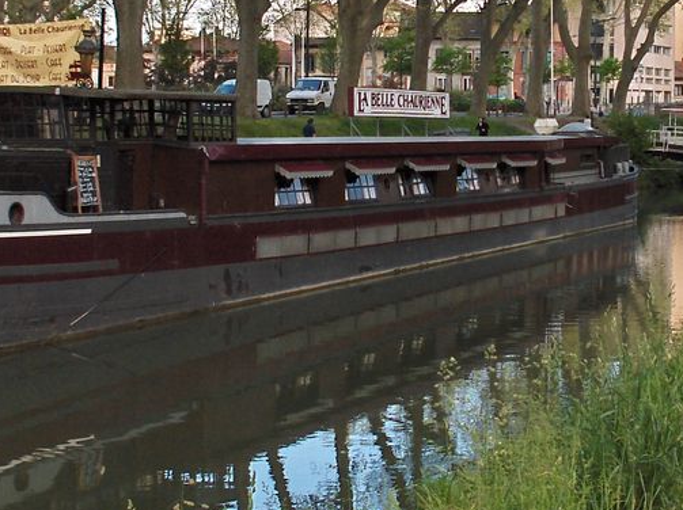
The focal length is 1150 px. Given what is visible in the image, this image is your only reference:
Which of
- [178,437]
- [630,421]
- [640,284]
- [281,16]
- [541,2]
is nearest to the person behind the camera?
[630,421]

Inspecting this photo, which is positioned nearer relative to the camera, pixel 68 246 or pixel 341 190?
pixel 68 246

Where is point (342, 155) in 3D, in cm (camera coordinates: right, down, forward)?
(3, -193, 2207)

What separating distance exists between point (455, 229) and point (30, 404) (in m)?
13.5

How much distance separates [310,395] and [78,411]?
2.79 meters

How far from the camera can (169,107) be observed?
2006cm

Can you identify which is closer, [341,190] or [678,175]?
[341,190]

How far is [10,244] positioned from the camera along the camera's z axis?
617 inches

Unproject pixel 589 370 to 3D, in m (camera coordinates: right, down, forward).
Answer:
(2.05, 0.96, 9.39)

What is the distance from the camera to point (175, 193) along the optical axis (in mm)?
19013

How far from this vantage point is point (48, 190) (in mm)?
17298

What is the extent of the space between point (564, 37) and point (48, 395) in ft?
116

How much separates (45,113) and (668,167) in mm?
37876

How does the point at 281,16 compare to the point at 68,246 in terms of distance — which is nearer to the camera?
the point at 68,246

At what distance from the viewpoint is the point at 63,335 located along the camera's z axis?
54.3 ft

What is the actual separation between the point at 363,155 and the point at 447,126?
300 inches

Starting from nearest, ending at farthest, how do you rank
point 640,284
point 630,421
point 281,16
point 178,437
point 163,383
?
point 630,421 → point 178,437 → point 163,383 → point 640,284 → point 281,16

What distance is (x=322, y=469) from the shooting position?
1114 cm

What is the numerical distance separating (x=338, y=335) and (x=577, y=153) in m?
16.4

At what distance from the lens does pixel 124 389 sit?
14523mm

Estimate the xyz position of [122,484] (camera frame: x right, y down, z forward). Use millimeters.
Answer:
(-2025, 2138, 10979)

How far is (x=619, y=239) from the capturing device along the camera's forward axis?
3148 centimetres

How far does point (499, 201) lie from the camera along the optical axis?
27.3m
